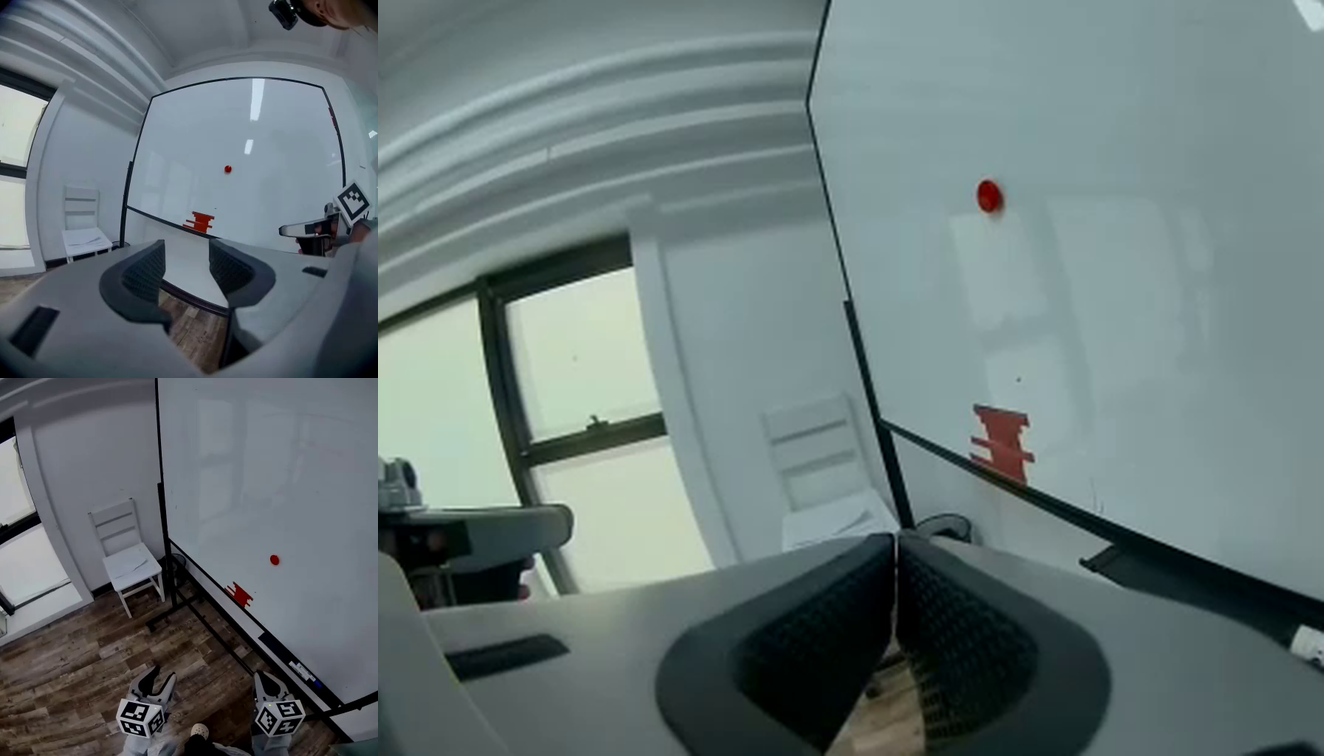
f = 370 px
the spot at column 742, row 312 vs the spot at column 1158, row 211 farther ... The spot at column 742, row 312
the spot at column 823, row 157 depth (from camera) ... 85.5 cm
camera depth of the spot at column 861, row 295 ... 81.5 cm
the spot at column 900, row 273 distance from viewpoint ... 56.2 cm
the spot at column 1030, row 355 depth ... 30.9 cm
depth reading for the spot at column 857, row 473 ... 151.7 cm
